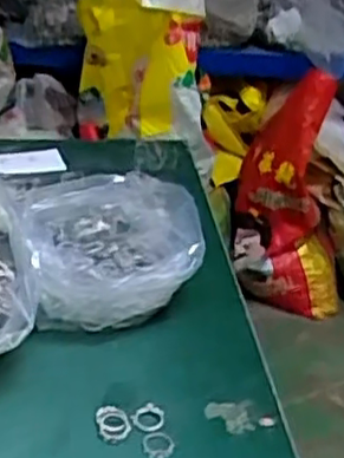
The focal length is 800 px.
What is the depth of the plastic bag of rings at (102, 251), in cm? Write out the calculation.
Edges: (32, 251), (205, 251)
True span ≈ 14.3 cm
Span in the image = 205 − 32 = 173 px
Depth = focal length × true span ÷ span in the image = 800 × 14.3 ÷ 173 = 66.1 cm
